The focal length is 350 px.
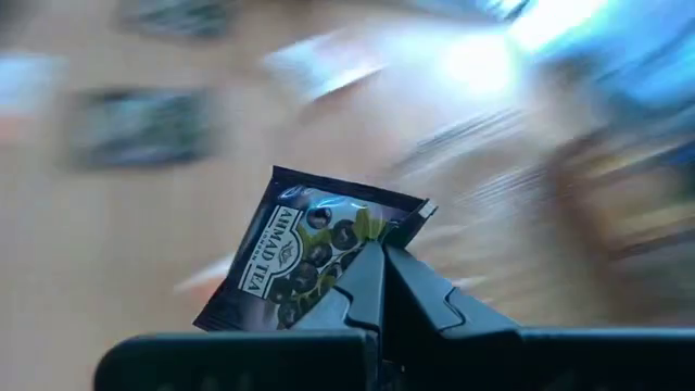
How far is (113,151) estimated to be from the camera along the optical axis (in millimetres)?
217

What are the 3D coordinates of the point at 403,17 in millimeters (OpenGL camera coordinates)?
(63, 230, -454)

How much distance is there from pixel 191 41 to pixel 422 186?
229mm

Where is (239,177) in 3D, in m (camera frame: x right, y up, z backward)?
(-0.078, 0.012, -0.237)

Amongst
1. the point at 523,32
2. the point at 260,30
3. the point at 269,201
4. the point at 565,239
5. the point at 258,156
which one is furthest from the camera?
the point at 523,32

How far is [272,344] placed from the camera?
0.112ft

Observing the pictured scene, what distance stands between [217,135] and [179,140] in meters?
0.025

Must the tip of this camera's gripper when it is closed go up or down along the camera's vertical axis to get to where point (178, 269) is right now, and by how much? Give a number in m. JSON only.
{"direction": "down", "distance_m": 0.022}

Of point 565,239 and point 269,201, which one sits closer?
point 269,201

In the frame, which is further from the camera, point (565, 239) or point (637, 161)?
point (637, 161)

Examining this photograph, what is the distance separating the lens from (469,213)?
11.20 inches

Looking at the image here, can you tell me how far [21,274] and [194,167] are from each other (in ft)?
0.329

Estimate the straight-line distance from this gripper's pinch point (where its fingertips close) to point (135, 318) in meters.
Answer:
0.140

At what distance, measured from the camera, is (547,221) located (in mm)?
312

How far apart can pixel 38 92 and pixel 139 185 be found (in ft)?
0.310

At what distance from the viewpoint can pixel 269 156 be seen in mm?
255

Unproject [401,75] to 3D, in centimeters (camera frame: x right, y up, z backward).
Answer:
(4.9, 12.7, -37.4)

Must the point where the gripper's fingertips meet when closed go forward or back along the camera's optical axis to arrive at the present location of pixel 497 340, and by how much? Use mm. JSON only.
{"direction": "back", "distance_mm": 68}

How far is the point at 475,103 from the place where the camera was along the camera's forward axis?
0.392 meters

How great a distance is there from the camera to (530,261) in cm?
27.6

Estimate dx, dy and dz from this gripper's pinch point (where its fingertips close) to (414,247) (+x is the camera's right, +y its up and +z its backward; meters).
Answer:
(0.031, -0.018, -0.139)

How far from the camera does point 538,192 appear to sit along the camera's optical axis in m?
0.331

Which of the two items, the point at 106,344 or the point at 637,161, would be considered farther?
the point at 637,161

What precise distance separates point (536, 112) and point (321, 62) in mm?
271

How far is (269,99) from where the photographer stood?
0.948 ft

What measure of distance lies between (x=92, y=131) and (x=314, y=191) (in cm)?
18.6

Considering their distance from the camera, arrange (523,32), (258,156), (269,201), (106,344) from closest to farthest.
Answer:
(269,201) → (106,344) → (258,156) → (523,32)
